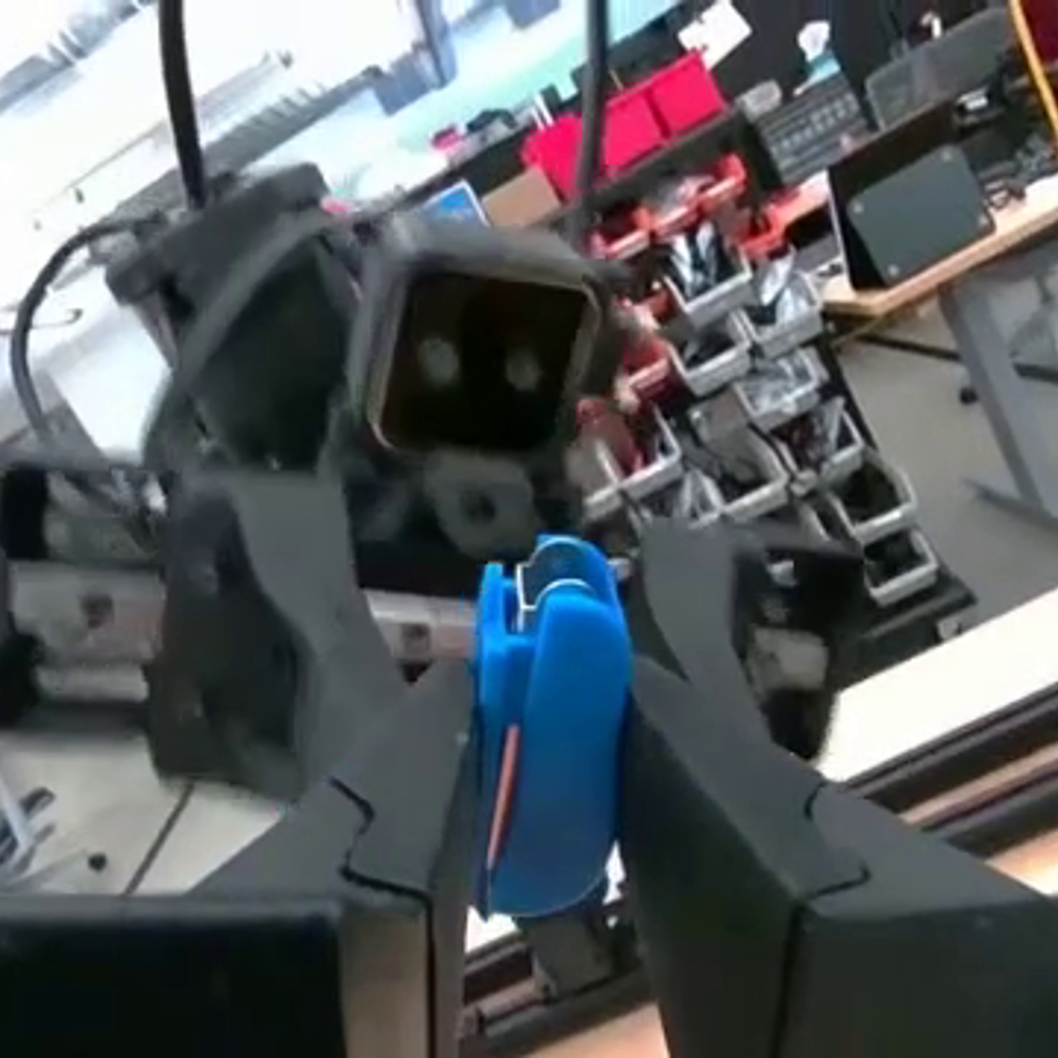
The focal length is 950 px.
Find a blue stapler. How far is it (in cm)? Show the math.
Location: (548, 721)
Endpoints: (552, 536), (552, 912)
Span in the image = 912 - 536 = 376 px
Actual span ~ 4.0 cm
Distance from the camera = focal length * actual span / span in the image = 950 * 4.0 / 376 = 10.1 cm
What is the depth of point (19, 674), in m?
0.177
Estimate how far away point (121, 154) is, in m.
4.382
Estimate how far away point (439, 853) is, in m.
0.063
